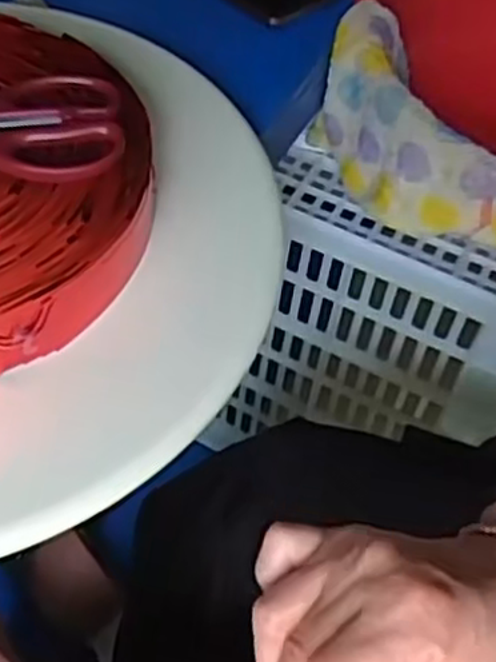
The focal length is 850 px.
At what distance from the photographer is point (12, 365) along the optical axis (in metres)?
0.40

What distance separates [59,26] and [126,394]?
12.29 inches

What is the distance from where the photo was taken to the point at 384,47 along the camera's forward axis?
61.5 centimetres

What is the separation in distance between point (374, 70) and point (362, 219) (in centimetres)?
13.1

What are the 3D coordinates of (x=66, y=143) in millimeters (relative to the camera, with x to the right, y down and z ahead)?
(-96, -100, 436)

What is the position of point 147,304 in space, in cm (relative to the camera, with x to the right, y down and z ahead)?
(-5.3, -1.4, 44.4)

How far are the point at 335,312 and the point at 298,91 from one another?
20.4 cm

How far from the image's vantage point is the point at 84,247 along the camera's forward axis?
16.08 inches

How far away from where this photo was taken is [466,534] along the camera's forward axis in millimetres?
353

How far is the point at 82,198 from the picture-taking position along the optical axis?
425 millimetres

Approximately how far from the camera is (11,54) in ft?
1.63

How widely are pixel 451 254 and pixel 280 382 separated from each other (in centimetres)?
25.0

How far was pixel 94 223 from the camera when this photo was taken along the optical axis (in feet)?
1.37

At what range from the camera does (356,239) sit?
673 mm

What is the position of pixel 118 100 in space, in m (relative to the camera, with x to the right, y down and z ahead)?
(-0.072, -0.129, 0.458)

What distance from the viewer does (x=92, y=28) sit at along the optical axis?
1.876 feet

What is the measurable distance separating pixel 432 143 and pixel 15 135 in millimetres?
280

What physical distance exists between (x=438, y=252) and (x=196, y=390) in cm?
32.2
